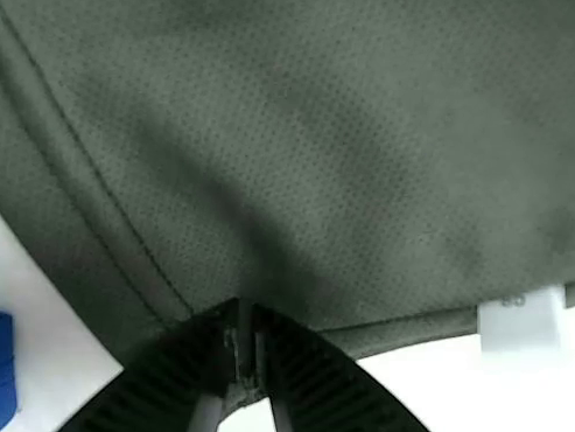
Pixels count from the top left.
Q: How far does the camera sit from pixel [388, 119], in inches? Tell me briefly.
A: The depth is 4.8 in.
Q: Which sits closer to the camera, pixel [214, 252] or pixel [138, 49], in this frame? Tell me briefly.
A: Pixel [138, 49] is closer to the camera.
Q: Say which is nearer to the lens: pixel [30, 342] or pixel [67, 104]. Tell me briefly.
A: Pixel [67, 104] is the nearer one.
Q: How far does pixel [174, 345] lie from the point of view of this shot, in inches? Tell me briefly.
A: Its depth is about 4.3 in.
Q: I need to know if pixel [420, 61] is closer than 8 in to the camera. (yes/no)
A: yes
